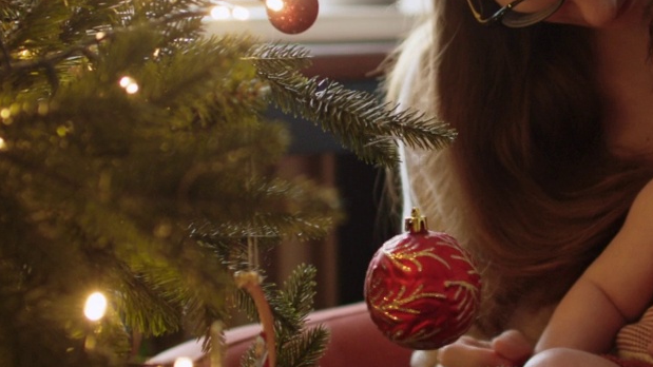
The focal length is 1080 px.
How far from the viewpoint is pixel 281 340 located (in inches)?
32.5

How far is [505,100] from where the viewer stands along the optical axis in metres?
1.26

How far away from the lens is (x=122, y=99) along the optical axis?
513 millimetres

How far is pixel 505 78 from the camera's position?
1.27 metres

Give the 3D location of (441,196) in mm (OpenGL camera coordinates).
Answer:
(136, -16, -1271)

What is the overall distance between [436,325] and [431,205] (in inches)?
20.2

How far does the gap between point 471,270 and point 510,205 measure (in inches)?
17.3

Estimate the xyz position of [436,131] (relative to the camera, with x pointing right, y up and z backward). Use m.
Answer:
(0.07, 0.04, -0.72)

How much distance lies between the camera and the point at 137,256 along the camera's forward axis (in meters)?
0.59

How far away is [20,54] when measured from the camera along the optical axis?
67cm

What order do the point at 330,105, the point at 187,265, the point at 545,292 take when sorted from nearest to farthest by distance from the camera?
the point at 187,265 < the point at 330,105 < the point at 545,292

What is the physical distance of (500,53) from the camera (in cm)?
126

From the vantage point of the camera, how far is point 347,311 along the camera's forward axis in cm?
134

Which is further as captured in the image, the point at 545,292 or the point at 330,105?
the point at 545,292

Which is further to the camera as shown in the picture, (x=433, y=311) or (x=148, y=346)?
(x=148, y=346)

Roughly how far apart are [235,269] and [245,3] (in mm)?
1045

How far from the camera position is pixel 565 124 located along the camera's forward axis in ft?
4.13

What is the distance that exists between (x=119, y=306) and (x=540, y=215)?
1.97ft

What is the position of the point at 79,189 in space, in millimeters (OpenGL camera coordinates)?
(-109, -2, -495)

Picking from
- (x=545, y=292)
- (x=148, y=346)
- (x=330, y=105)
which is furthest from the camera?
(x=148, y=346)

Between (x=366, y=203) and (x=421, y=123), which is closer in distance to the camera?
(x=421, y=123)

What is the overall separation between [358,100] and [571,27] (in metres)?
0.64

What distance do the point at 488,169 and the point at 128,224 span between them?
0.82 metres
